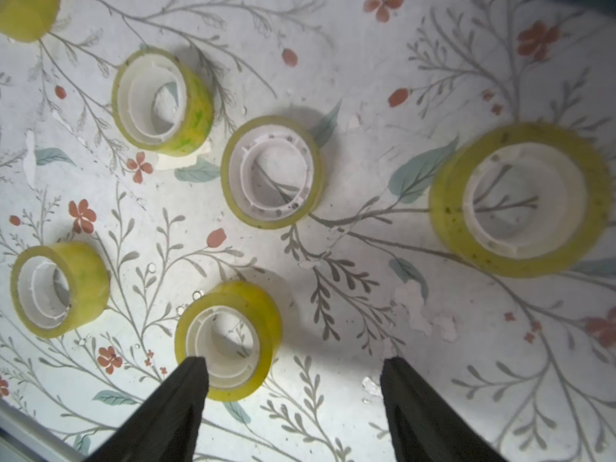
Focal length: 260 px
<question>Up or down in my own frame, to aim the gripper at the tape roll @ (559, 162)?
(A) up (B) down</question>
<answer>A</answer>
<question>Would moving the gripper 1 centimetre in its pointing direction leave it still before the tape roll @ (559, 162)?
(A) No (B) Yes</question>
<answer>B</answer>
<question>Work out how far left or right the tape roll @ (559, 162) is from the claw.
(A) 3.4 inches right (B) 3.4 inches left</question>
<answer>A</answer>
